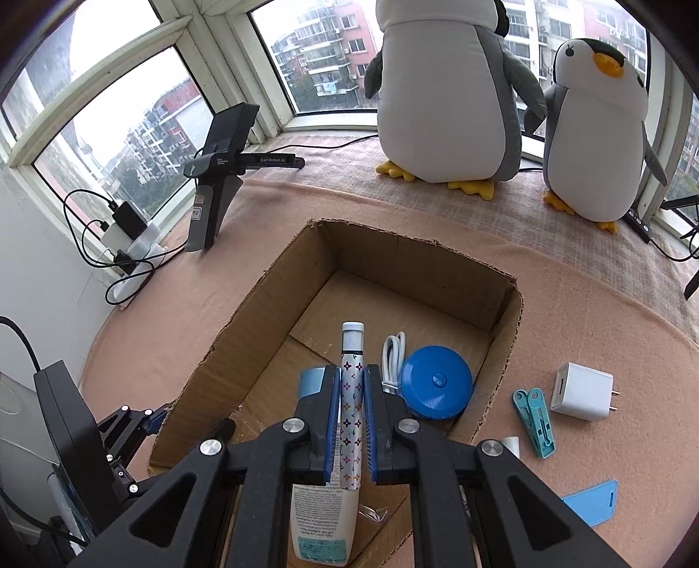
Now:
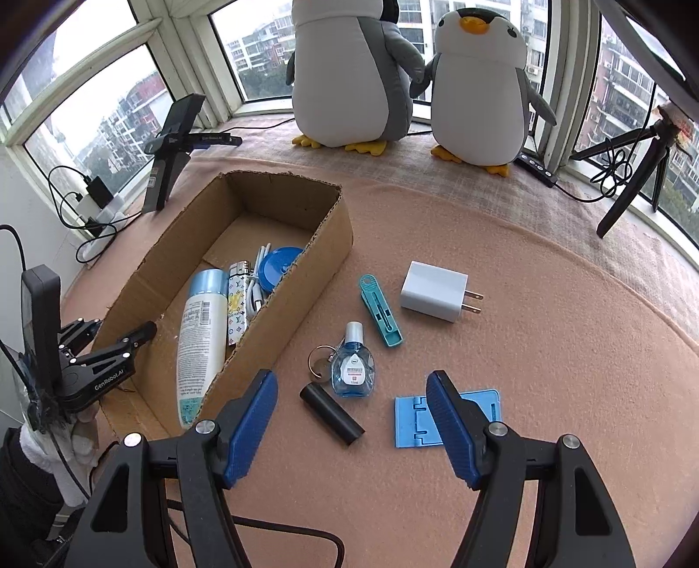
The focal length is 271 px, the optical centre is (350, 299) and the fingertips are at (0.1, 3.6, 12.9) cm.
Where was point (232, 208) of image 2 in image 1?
[324, 266]
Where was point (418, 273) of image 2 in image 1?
[574, 377]
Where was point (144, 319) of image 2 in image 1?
[218, 418]
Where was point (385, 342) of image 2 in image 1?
[539, 453]
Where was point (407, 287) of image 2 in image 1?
[566, 396]
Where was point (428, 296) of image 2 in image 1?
[583, 403]
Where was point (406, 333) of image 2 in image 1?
[554, 438]
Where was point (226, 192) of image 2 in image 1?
[318, 247]
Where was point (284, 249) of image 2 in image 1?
[431, 349]
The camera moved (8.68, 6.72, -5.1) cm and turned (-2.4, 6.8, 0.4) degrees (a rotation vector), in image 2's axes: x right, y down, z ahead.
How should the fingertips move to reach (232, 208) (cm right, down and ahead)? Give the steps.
In image 1: (324, 266)
Lens distortion: too large to triangulate
Depth ≈ 27.7 cm
Right of the camera ≈ -13.5 cm
Down from the camera ≈ -10.4 cm
From the fingertips = (right, down, depth) − fingertips = (-13.5, -10.4, 27.7) − (0.1, 3.6, 12.9) = (-13.6, -14.0, 14.8) cm
Between the fingers? no
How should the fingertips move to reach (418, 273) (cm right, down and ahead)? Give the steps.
In image 1: (574, 377)
Lens distortion: too large to triangulate
Depth ≈ 20.2 cm
Right of the camera = (x − centre x) × depth ÷ focal length = (418 − 350) × 20.2 ÷ 271 = 5.1 cm
Down from the camera = (y − centre y) × depth ÷ focal length = (273 − 299) × 20.2 ÷ 271 = -1.9 cm
From the fingertips = (right, down, depth) − fingertips = (5.1, -1.9, 20.2) − (0.1, 3.6, 12.9) = (5.0, -5.5, 7.3) cm
Between the fingers? no
